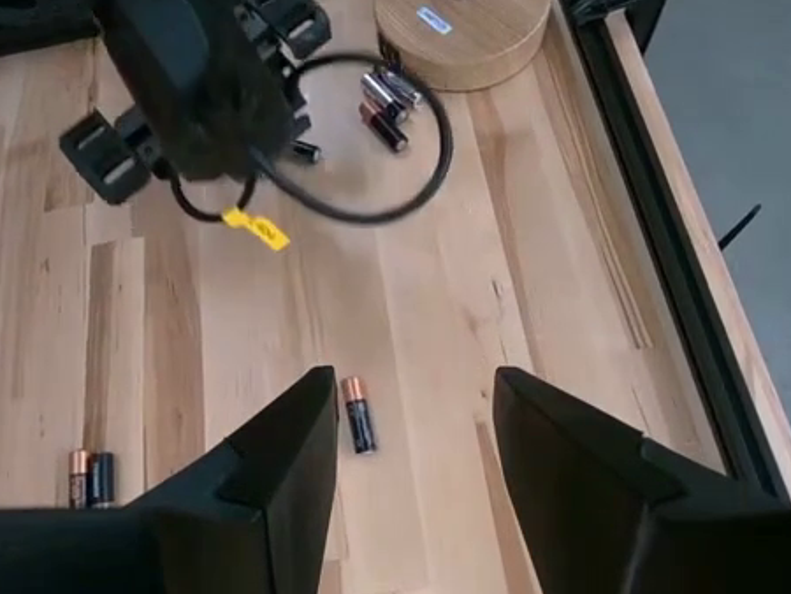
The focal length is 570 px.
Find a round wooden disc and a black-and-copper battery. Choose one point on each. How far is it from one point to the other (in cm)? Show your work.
Round wooden disc: at (463, 43), depth ≈ 43.4 cm
Black-and-copper battery: at (357, 408), depth ≈ 37.1 cm
Offset in the image plane ≈ 27.6 cm
Depth offset = 43.4 - 37.1 = 6.3 cm
Distance = sqrt(offset in the image plane^2 + depth offset^2) = sqrt(27.6^2 + 6.3^2) = 28.3 cm
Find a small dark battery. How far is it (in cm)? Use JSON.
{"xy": [104, 491], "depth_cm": 37.2}
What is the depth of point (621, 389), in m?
0.36
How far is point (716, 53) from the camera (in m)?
1.44
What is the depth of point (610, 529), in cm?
6.6
